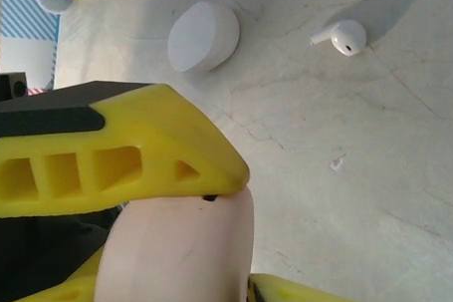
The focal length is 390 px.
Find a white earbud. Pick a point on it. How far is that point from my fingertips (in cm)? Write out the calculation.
Where the fingertips would meet: pixel (179, 293), depth: about 9.3 cm
White earbud: pixel (347, 34), depth: about 18.7 cm
Forward = object depth - fingertip depth = 18.7 - 9.3 = 9.4 cm
Right of the fingertips: about 8.2 cm
Down from the fingertips: about -8.9 cm
Total distance = sqrt(forward^2 + right^2 + down^2) = sqrt(9.4^2 + 8.2^2 + (-8.9)^2) = 15.3 cm
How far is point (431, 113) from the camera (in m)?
0.17
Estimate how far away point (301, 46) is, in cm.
22.2
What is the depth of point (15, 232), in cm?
13.0
